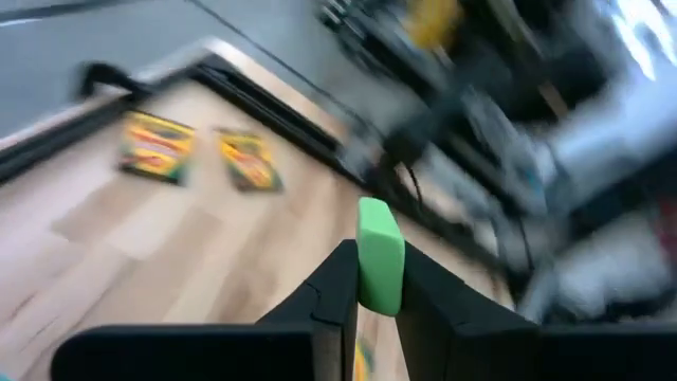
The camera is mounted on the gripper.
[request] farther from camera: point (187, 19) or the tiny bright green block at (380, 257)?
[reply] My answer is point (187, 19).
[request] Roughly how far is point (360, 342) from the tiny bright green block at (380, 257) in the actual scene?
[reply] My estimate is 36.8cm.
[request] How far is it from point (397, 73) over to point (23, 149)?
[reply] It comes to 78.9cm.
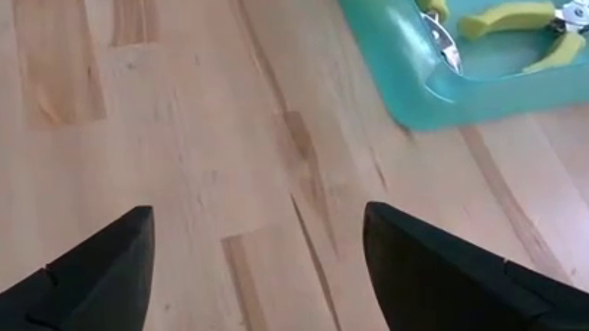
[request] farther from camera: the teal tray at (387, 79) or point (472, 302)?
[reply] My answer is the teal tray at (387, 79).
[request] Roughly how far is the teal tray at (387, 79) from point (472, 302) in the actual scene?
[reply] My estimate is 22.7cm.
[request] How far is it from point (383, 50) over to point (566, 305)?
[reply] It comes to 23.5cm.
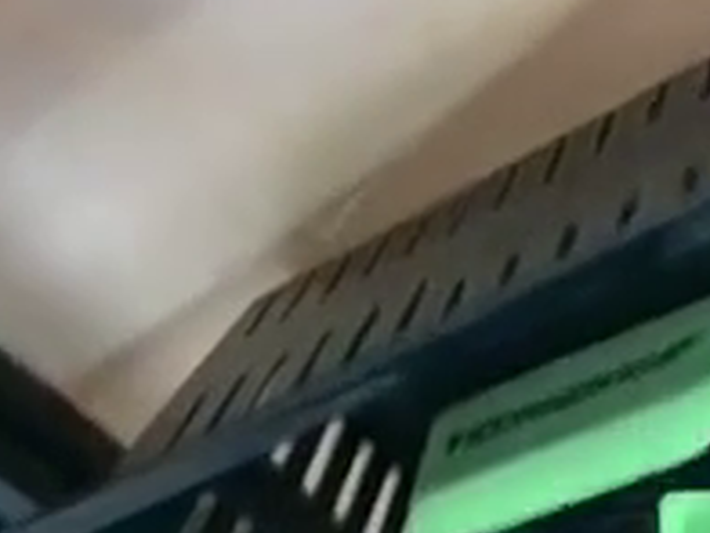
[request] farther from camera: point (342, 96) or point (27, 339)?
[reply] My answer is point (27, 339).
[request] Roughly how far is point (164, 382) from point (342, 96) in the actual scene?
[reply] My estimate is 6.6cm.
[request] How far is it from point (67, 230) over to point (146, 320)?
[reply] It comes to 1.9cm.
